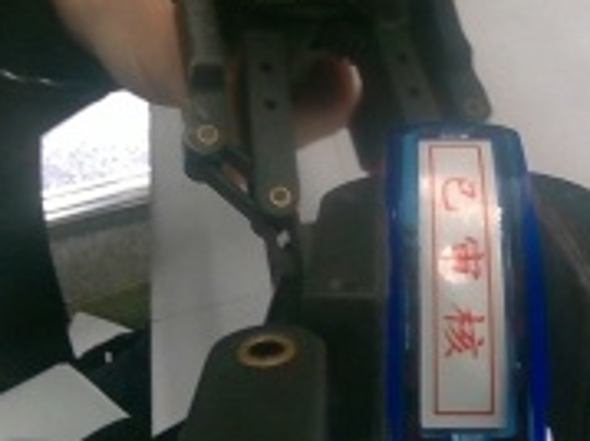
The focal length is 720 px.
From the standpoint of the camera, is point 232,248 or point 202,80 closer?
point 202,80

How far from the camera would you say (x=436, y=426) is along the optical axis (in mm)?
83

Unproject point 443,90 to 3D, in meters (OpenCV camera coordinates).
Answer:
(0.040, -0.035, 0.188)

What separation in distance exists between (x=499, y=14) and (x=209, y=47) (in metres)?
0.342

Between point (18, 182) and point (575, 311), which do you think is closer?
point (575, 311)

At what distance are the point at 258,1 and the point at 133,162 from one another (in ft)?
4.371

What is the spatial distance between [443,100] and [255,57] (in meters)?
0.051

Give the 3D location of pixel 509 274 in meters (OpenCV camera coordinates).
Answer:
(0.026, 0.007, 0.084)

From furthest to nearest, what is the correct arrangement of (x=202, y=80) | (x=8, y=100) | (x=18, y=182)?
1. (x=18, y=182)
2. (x=8, y=100)
3. (x=202, y=80)

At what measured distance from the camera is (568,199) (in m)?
0.091

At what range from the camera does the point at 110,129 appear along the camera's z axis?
5.115ft

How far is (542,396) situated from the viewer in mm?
83

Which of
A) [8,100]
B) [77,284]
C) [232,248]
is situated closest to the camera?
[8,100]

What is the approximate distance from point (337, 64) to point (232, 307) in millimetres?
171

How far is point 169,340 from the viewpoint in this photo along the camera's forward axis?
1.109 feet

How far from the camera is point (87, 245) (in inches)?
53.22

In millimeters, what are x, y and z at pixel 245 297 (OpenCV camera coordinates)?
(-22, 36, 346)

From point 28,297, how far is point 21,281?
15mm

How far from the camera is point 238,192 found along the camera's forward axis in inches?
6.93

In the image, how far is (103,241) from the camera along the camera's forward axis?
4.421ft

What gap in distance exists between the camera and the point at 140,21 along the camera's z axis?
0.228 metres

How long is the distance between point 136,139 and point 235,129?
54.39 inches

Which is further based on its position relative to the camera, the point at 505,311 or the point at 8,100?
the point at 8,100
